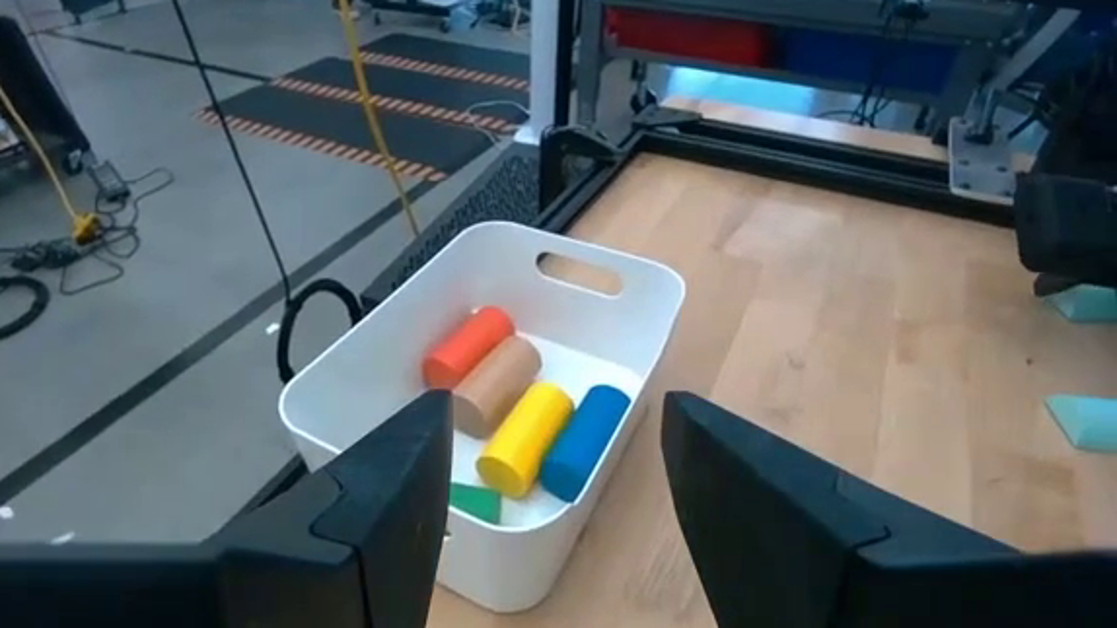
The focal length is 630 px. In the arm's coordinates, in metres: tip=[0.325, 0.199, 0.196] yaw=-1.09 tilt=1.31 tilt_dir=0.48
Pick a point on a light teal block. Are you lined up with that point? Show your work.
Light teal block: pixel (1084, 417)
Where the gripper would land if it went straight down: below the image
Gap right in the image ~ 0.317 m
Gap up in the image ~ 0.180 m
Image right, in the arm's axes = (cos(yaw), sin(yaw)) = (cos(-1.09), sin(-1.09)) = (0.462, -0.887)
Image up, in the arm's axes = (-sin(yaw), cos(yaw)) = (0.887, 0.462)
Move = gap right * image right + gap up * image up = 0.317 * (0.462, -0.887) + 0.180 * (0.887, 0.462) = (0.306, -0.198) m
Target = tip + move = (0.325, 0.199) + (0.306, -0.198) = (0.631, 0.001) m
Length of the move = sqrt(0.306**2 + (-0.198)**2) = 0.364 m
Lined up (within 0.02 m)? 0.364 >= 0.02, so no
